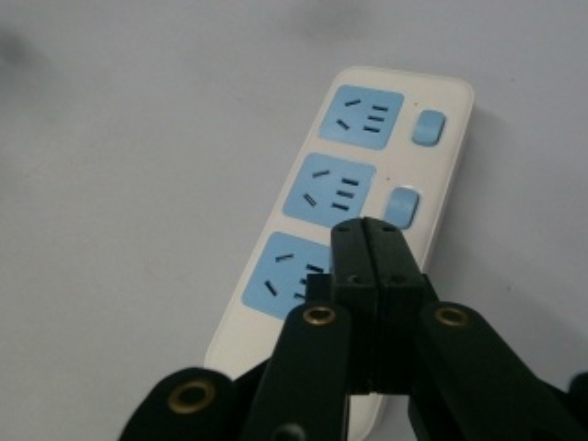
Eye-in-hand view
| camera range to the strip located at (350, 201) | 7in |
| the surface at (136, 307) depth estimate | 8in |
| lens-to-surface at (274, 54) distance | 10in |
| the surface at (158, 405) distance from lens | 2in |
